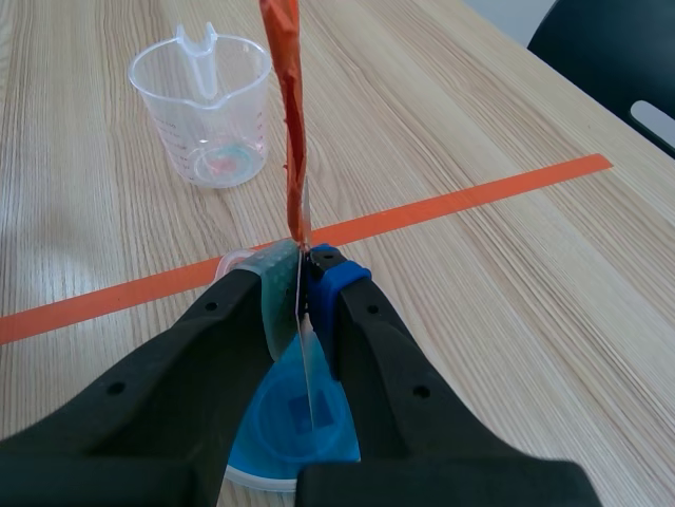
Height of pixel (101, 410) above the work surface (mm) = 175
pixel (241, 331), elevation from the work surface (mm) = 153
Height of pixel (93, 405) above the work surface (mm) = 175
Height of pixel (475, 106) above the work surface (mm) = 0
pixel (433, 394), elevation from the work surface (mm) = 172
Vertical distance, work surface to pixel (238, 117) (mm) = 69
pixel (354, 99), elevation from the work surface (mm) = 0
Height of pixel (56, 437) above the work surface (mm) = 178
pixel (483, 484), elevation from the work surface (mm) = 188
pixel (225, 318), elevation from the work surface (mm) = 161
